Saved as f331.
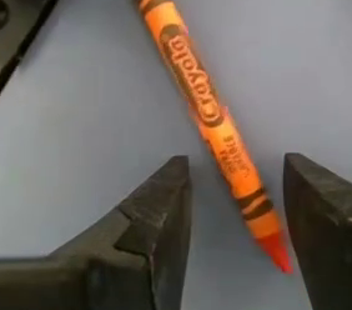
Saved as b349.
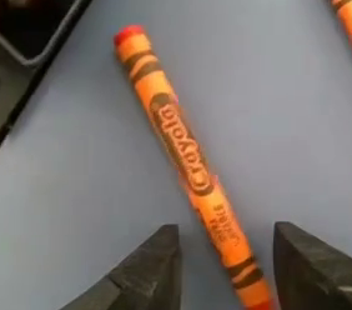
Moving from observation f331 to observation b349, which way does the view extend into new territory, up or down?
up
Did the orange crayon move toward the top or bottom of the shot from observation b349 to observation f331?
top
